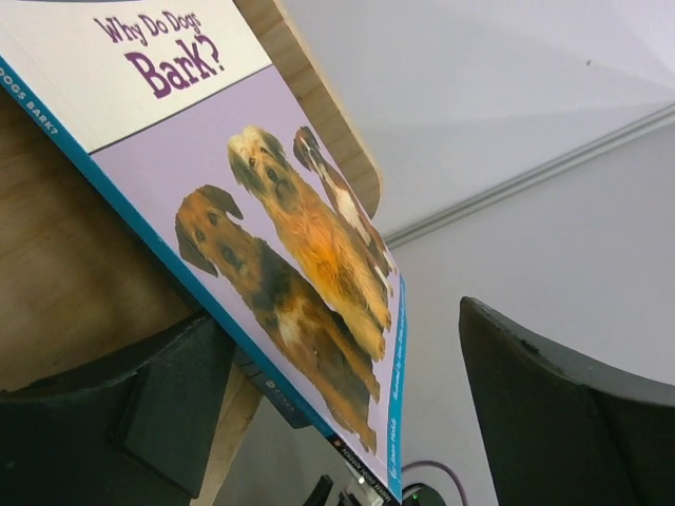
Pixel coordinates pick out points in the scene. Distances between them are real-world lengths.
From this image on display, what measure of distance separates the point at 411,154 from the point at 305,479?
2.085 ft

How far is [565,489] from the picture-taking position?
0.076 metres

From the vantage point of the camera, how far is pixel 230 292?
0.126 m

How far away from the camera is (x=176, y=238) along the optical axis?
11.5 cm

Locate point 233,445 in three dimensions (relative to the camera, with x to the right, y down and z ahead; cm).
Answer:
(-4.3, 7.5, 16.0)

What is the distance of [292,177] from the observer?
7.72 inches

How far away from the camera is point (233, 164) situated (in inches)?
6.19

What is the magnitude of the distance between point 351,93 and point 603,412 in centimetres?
46.9

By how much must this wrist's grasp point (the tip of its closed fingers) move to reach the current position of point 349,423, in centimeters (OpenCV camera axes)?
(0.2, 4.4, 0.3)

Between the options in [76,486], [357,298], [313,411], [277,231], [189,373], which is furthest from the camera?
[357,298]

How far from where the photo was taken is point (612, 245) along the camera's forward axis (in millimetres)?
866

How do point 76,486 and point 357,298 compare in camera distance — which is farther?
point 357,298

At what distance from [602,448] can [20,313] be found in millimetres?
141

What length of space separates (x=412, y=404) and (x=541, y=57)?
817 mm

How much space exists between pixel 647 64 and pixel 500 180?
359mm

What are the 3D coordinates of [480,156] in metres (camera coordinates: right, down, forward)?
(0.262, -0.185, 0.783)

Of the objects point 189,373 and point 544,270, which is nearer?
point 189,373

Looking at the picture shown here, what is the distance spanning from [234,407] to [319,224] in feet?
0.293

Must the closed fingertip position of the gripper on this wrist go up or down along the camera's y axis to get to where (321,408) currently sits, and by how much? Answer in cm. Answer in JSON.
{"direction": "down", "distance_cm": 3.4}

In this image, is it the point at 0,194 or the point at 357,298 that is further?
the point at 357,298

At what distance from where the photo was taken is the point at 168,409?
3.71 inches

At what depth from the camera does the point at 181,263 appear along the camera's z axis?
11.3 centimetres

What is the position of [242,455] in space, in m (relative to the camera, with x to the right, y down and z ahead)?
(-0.169, 0.338, 0.684)

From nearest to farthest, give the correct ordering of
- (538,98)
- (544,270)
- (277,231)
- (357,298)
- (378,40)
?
(277,231), (357,298), (378,40), (538,98), (544,270)

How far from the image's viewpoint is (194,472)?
4.32 inches

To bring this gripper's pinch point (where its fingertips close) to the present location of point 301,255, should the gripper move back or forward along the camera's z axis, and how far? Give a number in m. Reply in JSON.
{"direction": "forward", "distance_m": 0.024}

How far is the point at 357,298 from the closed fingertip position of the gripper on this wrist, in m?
0.056
